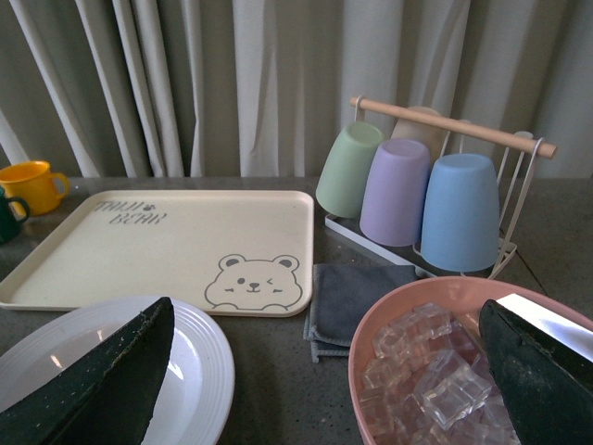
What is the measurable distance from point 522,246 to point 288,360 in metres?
0.366

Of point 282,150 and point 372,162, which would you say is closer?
point 372,162

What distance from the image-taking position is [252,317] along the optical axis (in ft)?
1.332

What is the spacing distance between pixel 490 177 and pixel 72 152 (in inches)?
28.21

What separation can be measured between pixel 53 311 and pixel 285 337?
27.2 centimetres

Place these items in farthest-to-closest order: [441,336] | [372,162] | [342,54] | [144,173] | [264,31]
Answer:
[144,173]
[342,54]
[264,31]
[372,162]
[441,336]

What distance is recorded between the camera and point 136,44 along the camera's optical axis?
567 millimetres

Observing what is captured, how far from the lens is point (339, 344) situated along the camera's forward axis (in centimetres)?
36.0

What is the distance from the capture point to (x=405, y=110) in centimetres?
46.4

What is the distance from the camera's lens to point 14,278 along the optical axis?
0.461m

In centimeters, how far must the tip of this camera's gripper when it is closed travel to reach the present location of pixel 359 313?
30.3

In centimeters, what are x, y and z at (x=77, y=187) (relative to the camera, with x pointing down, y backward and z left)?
(-7.2, -67.7, 40.6)

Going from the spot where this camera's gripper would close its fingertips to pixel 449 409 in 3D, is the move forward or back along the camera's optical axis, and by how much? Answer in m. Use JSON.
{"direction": "forward", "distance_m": 0.155}

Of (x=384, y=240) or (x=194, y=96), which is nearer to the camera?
(x=384, y=240)

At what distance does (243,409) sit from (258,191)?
38.0 cm

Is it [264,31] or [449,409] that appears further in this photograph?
[264,31]

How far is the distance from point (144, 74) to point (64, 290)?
362 millimetres

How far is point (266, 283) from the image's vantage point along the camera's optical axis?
447 millimetres

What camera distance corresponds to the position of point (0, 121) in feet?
2.085

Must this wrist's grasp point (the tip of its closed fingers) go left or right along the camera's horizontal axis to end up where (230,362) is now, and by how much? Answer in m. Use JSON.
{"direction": "left", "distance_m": 0.066}

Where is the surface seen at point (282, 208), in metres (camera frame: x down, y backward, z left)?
(-0.030, -0.597, 0.024)

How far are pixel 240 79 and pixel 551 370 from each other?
577 mm

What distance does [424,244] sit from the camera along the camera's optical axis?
1.312 feet

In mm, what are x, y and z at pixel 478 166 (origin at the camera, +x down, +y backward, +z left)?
(-56, -339, -168)

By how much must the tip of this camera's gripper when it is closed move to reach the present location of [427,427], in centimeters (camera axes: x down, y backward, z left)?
(11.4, -14.7, -8.1)

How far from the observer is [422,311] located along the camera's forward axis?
307mm

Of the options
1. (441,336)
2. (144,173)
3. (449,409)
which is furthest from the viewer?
(144,173)
